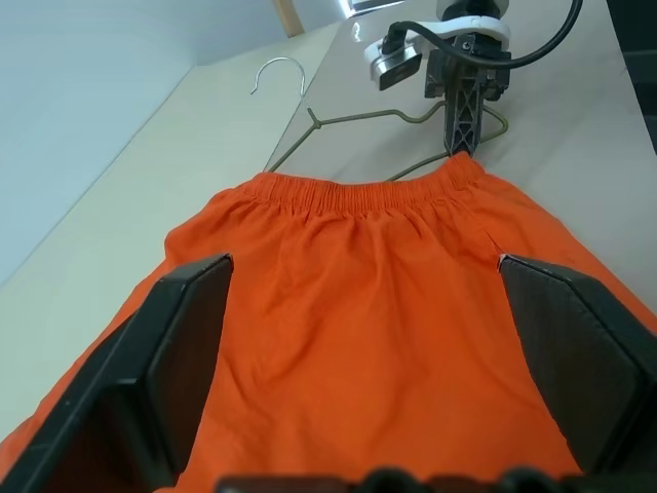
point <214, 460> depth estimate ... 0.266m
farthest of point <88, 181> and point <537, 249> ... Point <88, 181>
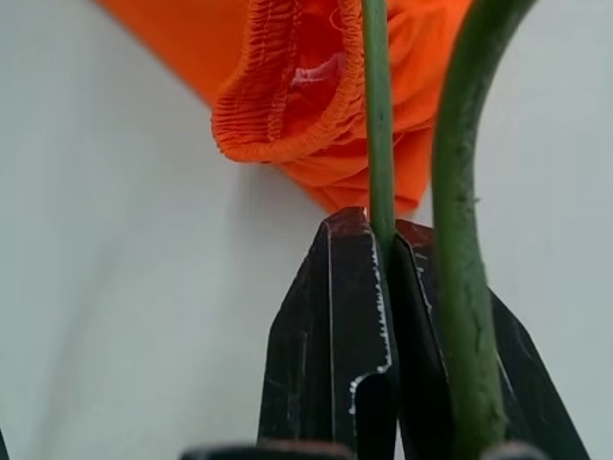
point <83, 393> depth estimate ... 0.225m
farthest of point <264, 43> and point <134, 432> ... Point <134, 432>
